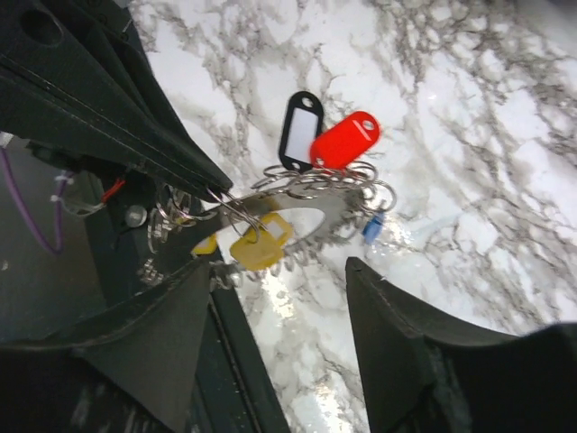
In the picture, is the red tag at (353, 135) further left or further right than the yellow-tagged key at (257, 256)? right
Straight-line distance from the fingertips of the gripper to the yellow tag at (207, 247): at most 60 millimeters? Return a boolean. True
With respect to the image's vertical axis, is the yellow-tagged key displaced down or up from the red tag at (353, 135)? down
